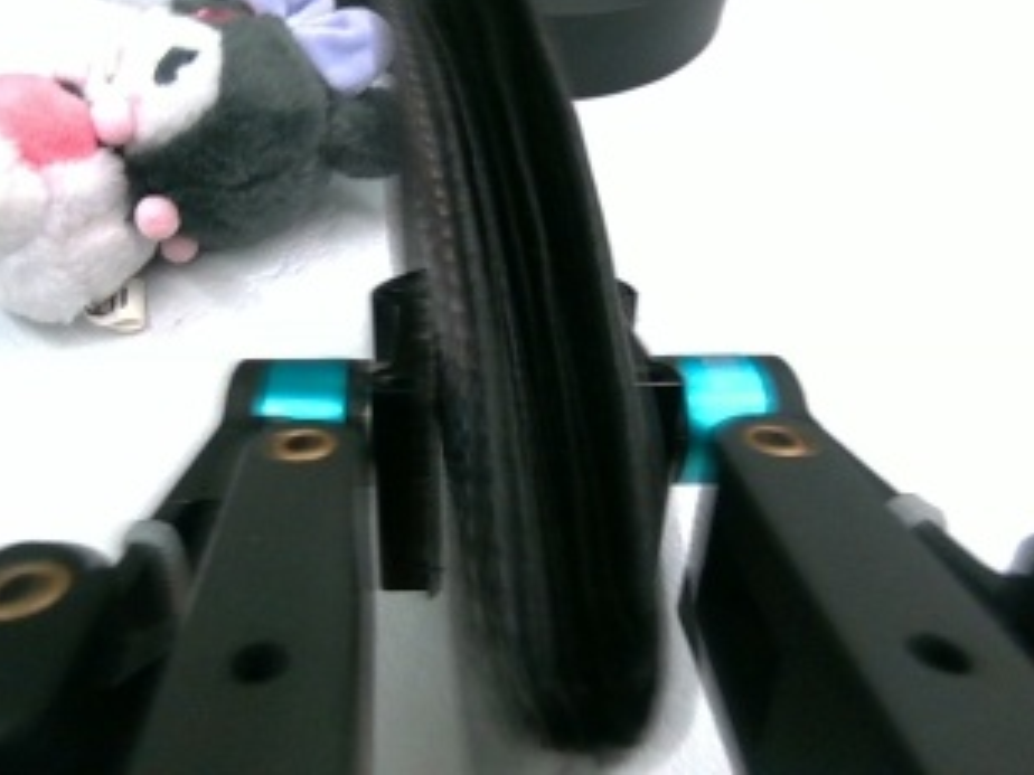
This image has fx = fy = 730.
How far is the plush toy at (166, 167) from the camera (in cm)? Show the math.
True size: about 4.9 cm
Edge pixels: (117, 47), (199, 245)
Size in the image = sqrt((199 - 117)^2 + (245 - 47)^2) = 214 px
Distance from the camera = focal length * true size / size in the image = 730 * 4.9 / 214 = 16.7 cm
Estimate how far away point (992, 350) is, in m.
0.178
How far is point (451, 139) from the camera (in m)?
0.080
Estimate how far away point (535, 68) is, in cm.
8.1
